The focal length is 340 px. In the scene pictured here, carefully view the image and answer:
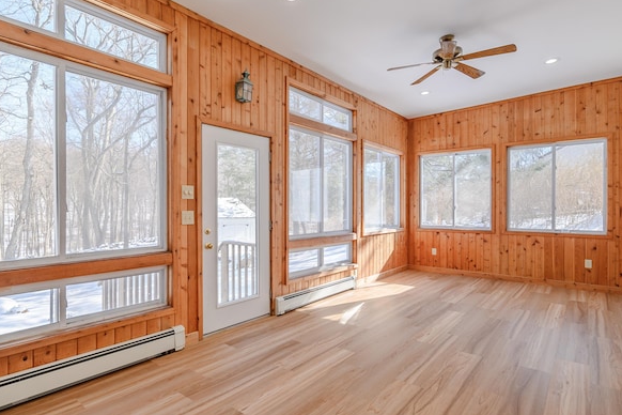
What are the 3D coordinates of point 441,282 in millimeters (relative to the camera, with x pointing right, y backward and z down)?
(2163, -5677, 1252)

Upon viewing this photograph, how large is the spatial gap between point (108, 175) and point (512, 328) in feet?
13.3

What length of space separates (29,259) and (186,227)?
1146mm

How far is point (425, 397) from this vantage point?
2.25 m

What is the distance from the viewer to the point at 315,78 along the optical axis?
4.64 metres

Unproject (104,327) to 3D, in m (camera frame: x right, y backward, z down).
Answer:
(-1.56, -2.50, 0.91)

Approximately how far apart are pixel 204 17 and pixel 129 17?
72cm

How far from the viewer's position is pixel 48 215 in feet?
7.64

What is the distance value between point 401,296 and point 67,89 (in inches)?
173

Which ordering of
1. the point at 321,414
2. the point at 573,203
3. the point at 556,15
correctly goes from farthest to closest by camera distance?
1. the point at 573,203
2. the point at 556,15
3. the point at 321,414

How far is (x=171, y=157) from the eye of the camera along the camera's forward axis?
2.96 meters

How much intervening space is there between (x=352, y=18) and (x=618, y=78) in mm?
4249

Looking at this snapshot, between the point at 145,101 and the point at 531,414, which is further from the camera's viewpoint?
the point at 145,101

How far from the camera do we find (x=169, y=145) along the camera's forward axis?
2.96 metres

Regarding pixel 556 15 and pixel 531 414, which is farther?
pixel 556 15

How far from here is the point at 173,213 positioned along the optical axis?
296 cm

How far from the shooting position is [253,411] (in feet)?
6.84

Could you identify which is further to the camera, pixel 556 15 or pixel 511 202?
pixel 511 202

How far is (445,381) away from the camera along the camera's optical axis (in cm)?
246

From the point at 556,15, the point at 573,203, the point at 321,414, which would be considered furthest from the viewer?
the point at 573,203

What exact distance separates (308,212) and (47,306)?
2.97m

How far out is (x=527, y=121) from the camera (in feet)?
18.6

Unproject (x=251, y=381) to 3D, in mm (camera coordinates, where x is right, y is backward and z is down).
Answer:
(-434, -2443, 1266)
